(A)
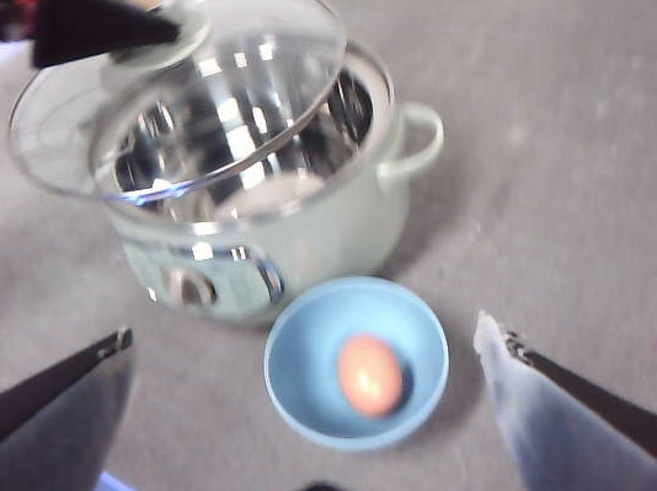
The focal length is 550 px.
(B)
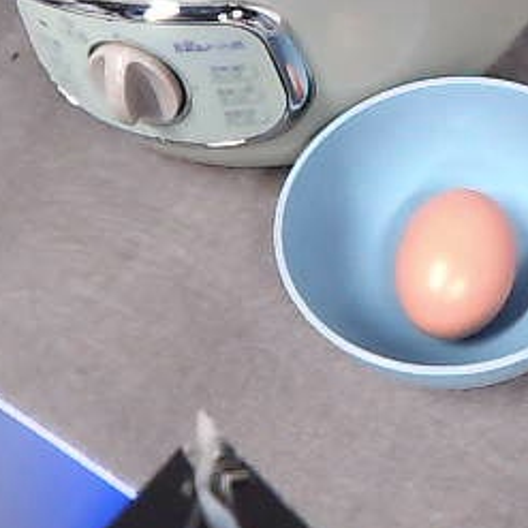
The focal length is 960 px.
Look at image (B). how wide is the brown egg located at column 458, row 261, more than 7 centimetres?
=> no
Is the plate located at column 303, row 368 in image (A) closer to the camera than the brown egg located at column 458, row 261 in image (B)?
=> no
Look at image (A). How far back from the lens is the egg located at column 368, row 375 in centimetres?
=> about 37 centimetres
